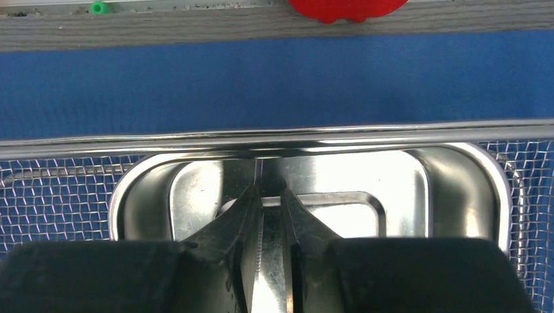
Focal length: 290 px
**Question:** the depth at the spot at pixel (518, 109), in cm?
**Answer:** approx. 15.8 cm

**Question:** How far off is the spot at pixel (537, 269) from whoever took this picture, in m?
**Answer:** approx. 0.165 m

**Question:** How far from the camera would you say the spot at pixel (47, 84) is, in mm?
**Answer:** approx. 152 mm

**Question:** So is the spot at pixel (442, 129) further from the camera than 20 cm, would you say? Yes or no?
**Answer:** no

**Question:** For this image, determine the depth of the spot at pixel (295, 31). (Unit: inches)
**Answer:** approx. 6.1 in

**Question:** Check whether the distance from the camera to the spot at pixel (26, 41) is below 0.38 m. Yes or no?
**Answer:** yes

